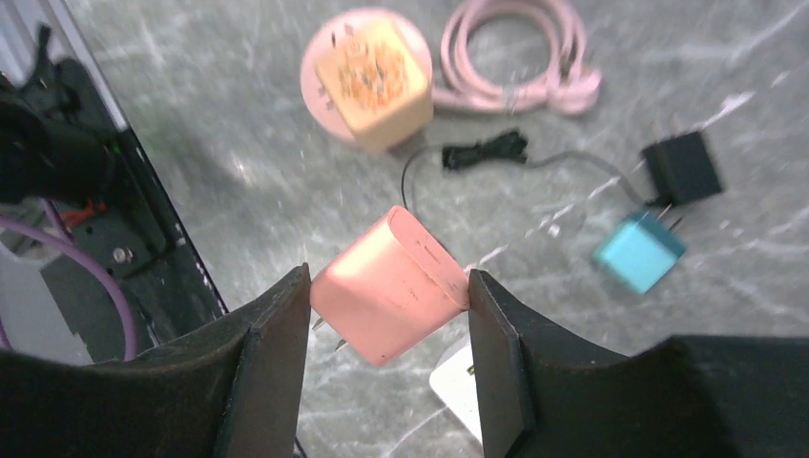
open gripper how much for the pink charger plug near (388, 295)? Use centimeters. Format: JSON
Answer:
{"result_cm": 4.6}
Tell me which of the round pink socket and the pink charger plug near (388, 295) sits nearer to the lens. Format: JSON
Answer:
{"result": "pink charger plug"}
